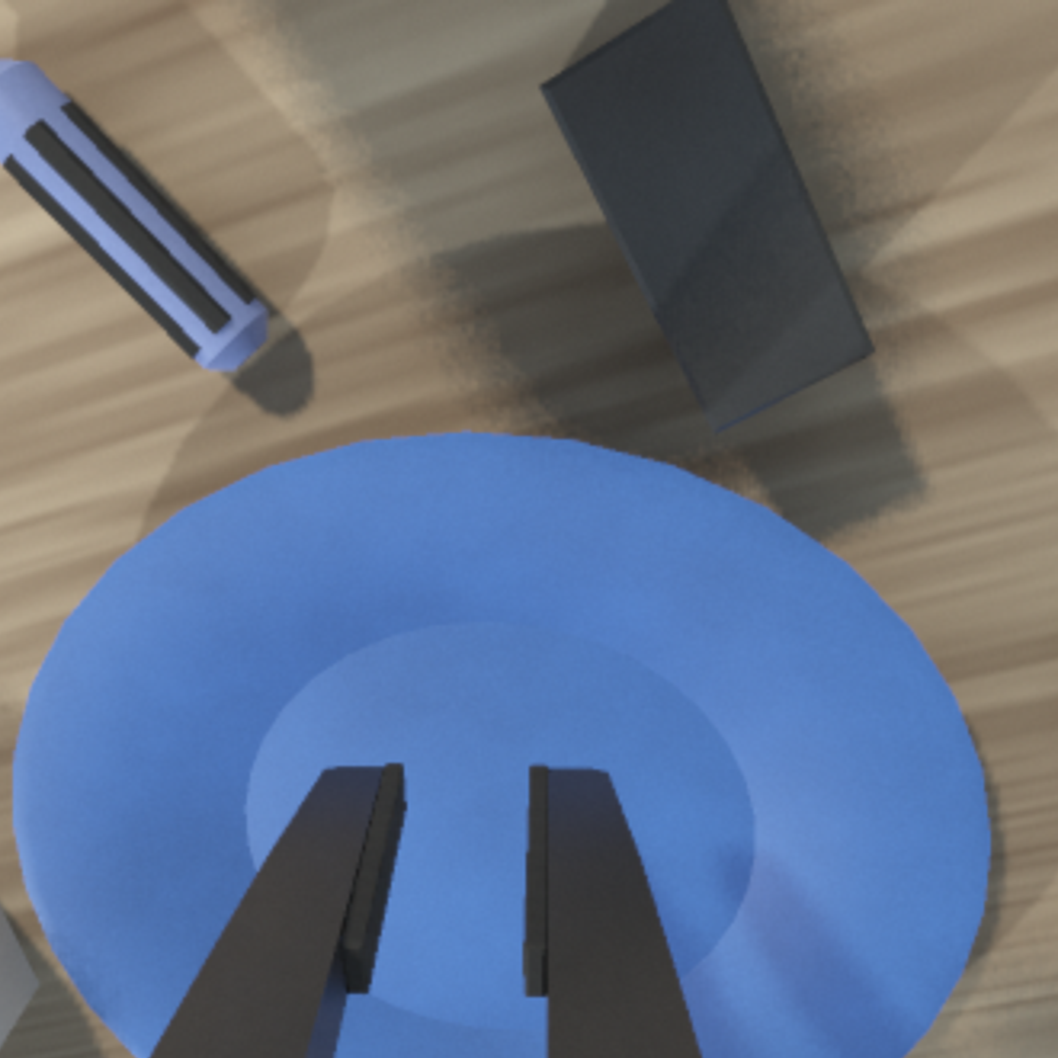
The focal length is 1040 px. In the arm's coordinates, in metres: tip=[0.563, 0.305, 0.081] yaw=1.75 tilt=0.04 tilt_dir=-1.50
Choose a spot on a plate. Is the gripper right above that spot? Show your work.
Plate: pixel (472, 678)
Spot straight below the gripper: (502, 607)
Offset right in the picture ≈ -0.006 m
Offset up in the picture ≈ -0.015 m
Picture right, in the arm's axes = (cos(yaw), sin(yaw)) = (cos(1.75), sin(1.75)) = (-0.178, 0.984)
Picture up, in the arm's axes = (-sin(yaw), cos(yaw)) = (-0.984, -0.178)
Move = offset right * picture right + offset up * picture up = -0.006 * (-0.178, 0.984) + (-0.015) * (-0.984, -0.178) = (0.016, -0.003) m
New position = tip + move = (0.563, 0.305) + (0.016, -0.003) = (0.579, 0.302) m
Length of the move = sqrt(0.016^2 + (-0.003)^2) = 0.016 m
Lined up (within 0.02 m)? 0.016 < 0.02, so yes
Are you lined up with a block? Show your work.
Block: pixel (710, 209)
Spot straight below the gripper: (502, 607)
Offset right in the picture ≈ 0.027 m
Offset up in the picture ≈ 0.064 m
Picture right, in the arm's axes = (cos(yaw), sin(yaw)) = (cos(1.75), sin(1.75)) = (-0.178, 0.984)
Picture up, in the arm's axes = (-sin(yaw), cos(yaw)) = (-0.984, -0.178)
Move = offset right * picture right + offset up * picture up = 0.027 * (-0.178, 0.984) + 0.064 * (-0.984, -0.178) = (-0.068, 0.015) m
New position = tip + move = (0.563, 0.305) + (-0.068, 0.015) = (0.495, 0.320) m
Length of the move = sqrt((-0.068)^2 + 0.015^2) = 0.070 m
Lined up (within 0.02 m)? 0.070 >= 0.02, so no
